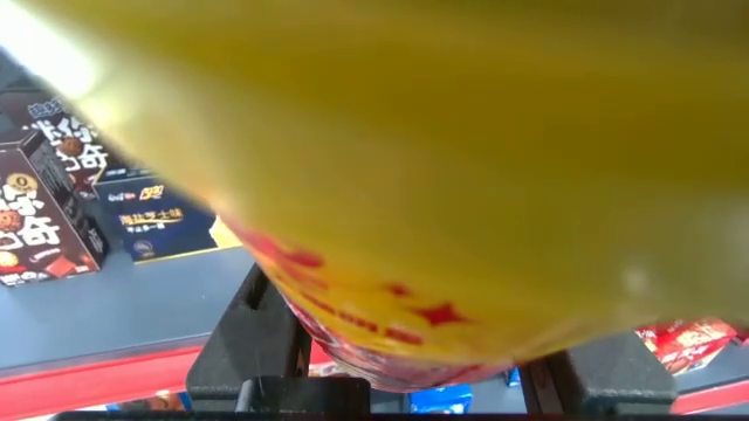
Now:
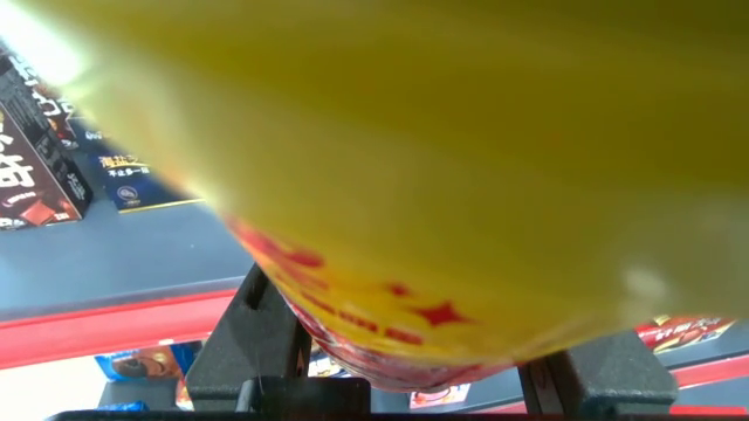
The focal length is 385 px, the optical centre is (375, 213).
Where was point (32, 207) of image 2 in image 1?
[55, 262]
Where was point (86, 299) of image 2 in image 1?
[106, 351]
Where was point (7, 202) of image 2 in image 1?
[34, 258]
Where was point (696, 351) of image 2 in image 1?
[686, 380]
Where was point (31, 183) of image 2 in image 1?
[56, 240]
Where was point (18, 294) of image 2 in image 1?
[43, 346]
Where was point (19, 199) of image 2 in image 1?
[44, 255]
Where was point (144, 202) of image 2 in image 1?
[159, 254]
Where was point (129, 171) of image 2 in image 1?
[146, 227]
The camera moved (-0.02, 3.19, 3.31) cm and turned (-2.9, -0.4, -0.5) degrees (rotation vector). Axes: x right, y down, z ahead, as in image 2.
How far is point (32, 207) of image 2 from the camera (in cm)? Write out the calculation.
Same point in image 1: (55, 262)
Lens distortion: small
With the camera's turn undone = (55, 262) rotated by (2.9, 0.4, 0.5) degrees = (61, 239)
Parallax in y = 239 - 207 = 32 px
Pixels from centre = 239 - 213 = 26 px
Depth = (focal length * move down - pixels from centre * move ahead) / parallax = (385 * 3.19 - 26 * 3.31) / 32 = (1228.15 - 86.06) / 32 = 1142.09 / 32 = 35.7 cm
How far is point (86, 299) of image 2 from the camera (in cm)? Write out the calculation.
Same point in image 1: (106, 351)
Lens distortion: small
With the camera's turn undone = (106, 351) rotated by (2.9, 0.4, 0.5) degrees = (113, 327)
Parallax in y = 327 - 299 = 28 px
Pixels from centre = 327 - 213 = 114 px
Depth = (focal length * move down - pixels from centre * move ahead) / parallax = (385 * 3.19 - 114 * 3.31) / 28 = (1228.15 - 377.34) / 28 = 850.81 / 28 = 30.4 cm
